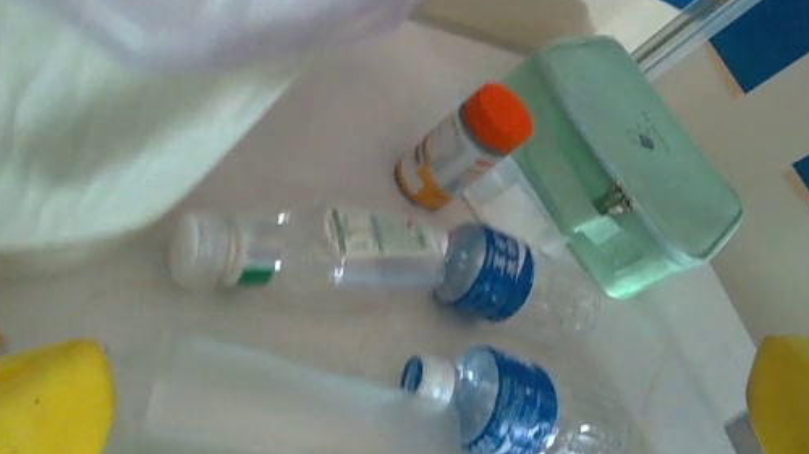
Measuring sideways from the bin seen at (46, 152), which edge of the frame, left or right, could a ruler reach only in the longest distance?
Right
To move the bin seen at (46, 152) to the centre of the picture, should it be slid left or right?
Right
